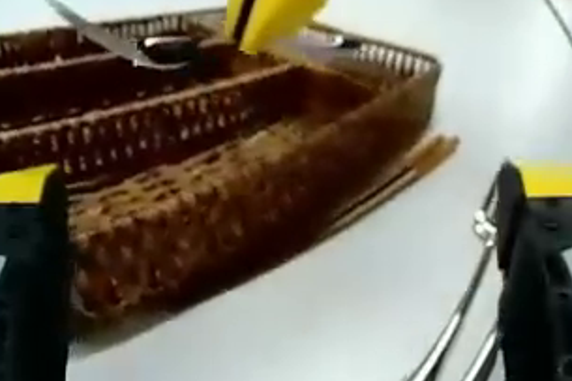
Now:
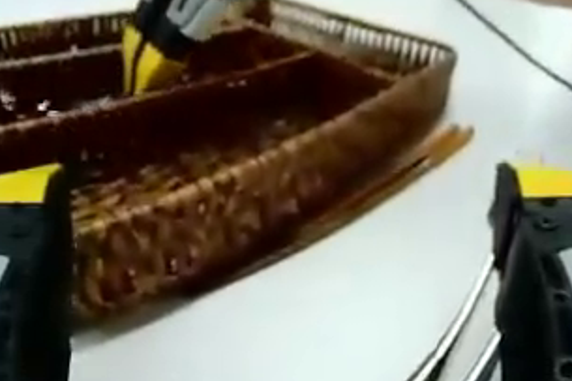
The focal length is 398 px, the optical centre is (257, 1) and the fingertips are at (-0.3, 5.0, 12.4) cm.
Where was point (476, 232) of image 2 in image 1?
[462, 244]
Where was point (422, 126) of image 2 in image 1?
[408, 137]
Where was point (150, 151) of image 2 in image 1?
[134, 162]
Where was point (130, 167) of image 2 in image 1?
[113, 179]
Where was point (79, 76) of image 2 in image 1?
[63, 85]
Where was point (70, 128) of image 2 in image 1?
[53, 139]
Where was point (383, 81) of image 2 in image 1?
[368, 92]
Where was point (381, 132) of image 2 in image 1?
[366, 143]
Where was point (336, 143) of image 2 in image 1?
[321, 154]
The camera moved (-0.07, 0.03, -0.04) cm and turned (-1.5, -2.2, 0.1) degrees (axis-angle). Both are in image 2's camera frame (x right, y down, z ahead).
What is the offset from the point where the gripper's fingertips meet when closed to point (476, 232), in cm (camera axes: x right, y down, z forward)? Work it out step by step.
Same point in image 1: (462, 244)
Lens distortion: too large to triangulate
Depth by eye ≈ 16.0 cm
Right of the camera ≈ 11.5 cm
Down from the camera ≈ 12.1 cm
From the fingertips = (right, down, depth) − fingertips = (11.5, 12.1, 16.0) − (-0.3, 5.0, 12.4) = (11.8, 7.1, 3.6) cm
If I closed now, would that point be between the fingertips? no
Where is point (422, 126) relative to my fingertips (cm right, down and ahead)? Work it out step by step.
Same point in image 1: (408, 137)
Lens distortion: too large to triangulate
Depth by eye ≈ 26.0 cm
Right of the camera ≈ 11.9 cm
Down from the camera ≈ 9.0 cm
From the fingertips = (right, down, depth) − fingertips = (11.9, 9.0, 26.0) − (-0.3, 5.0, 12.4) = (12.2, 4.0, 13.6) cm
If I closed now, would that point be between the fingertips? no
